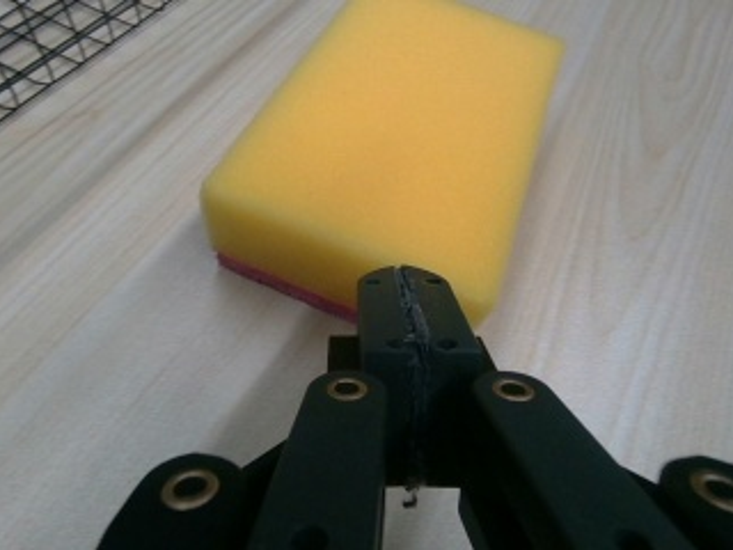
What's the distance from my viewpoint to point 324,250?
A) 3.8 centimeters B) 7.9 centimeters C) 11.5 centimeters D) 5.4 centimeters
C

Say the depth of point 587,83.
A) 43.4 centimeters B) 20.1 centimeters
B

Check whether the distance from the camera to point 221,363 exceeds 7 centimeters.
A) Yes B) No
A

